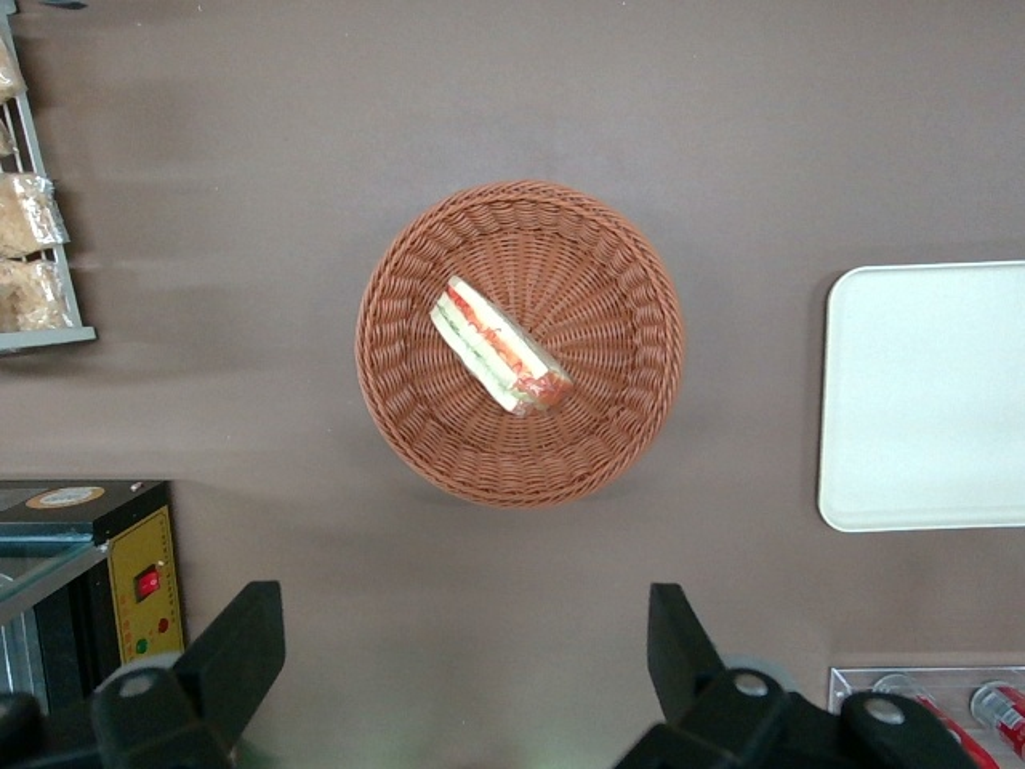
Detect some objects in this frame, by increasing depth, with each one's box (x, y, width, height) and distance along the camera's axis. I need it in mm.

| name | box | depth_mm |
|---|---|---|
| wrapped bread | [431, 276, 142, 139] | 493 |
| wrapped bread | [0, 260, 74, 72] | 566 |
| brown wicker basket | [356, 181, 328, 327] | 582 |
| white tray | [818, 261, 207, 271] | 611 |
| clear plastic organizer | [826, 666, 199, 103] | 662 |

